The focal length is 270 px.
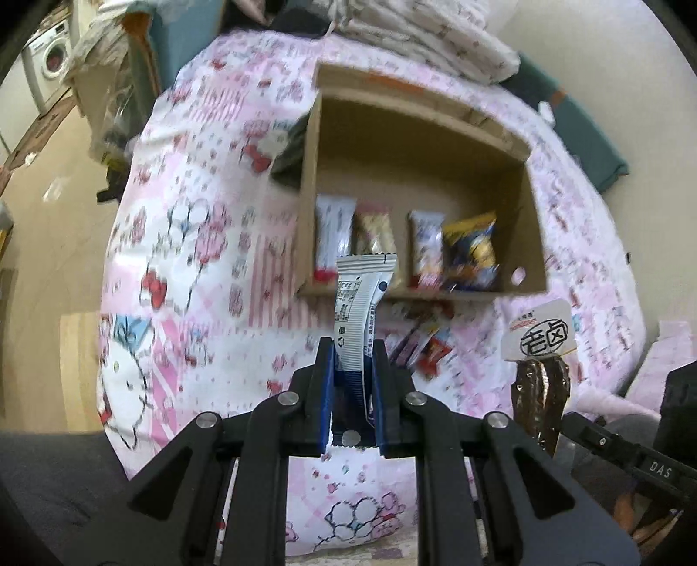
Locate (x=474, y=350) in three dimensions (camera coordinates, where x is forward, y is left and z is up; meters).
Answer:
(0.305, -0.157, -0.090)

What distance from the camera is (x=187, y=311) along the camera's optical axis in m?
0.227

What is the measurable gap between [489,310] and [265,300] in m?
0.292

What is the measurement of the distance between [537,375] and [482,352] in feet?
0.497

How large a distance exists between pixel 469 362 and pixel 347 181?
10.54 inches

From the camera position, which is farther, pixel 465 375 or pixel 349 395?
pixel 465 375

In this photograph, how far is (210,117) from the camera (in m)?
0.338

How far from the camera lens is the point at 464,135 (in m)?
0.257

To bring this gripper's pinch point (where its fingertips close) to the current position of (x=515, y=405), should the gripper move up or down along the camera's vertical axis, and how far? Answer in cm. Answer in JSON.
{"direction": "down", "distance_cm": 6.4}

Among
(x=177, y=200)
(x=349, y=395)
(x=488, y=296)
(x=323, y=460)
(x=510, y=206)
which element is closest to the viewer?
(x=349, y=395)

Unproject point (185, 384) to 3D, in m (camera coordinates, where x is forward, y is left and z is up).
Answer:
(0.202, 0.154, -0.098)

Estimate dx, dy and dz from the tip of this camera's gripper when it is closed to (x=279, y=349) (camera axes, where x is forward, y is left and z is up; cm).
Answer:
(11.4, 6.7, -3.2)

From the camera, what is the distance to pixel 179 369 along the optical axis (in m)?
0.205

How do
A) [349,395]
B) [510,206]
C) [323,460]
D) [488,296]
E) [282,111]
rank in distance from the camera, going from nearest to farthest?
[349,395]
[323,460]
[488,296]
[510,206]
[282,111]

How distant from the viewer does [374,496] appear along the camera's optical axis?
0.652 feet

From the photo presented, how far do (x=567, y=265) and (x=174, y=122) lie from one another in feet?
2.541

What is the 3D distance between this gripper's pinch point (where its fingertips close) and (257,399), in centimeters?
14.5

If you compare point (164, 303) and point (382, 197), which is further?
point (382, 197)

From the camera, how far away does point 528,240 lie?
29.1cm

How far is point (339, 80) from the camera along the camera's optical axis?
0.331 metres

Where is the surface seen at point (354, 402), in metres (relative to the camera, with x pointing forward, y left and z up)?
(0.097, -0.002, -0.048)

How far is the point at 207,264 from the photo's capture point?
0.823ft

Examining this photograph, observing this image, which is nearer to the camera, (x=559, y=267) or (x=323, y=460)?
(x=323, y=460)

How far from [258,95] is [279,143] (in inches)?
6.03

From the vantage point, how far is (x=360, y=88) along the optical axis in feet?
1.132

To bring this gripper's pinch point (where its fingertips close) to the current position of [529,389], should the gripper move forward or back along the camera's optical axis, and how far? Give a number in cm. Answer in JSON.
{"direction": "forward", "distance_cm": 2.8}

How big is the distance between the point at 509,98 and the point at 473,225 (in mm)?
1039
